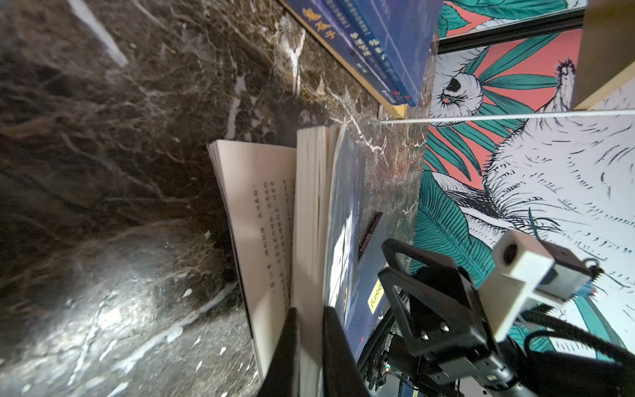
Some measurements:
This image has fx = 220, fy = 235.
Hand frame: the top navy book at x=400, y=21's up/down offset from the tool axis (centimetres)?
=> Up by 11.7 cm
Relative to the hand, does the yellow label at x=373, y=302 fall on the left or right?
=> Right
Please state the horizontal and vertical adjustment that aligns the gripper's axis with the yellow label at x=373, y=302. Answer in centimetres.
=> Right by 10.8 cm, then down by 23.2 cm
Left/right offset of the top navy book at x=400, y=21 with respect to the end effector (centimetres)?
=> Right by 6.5 cm
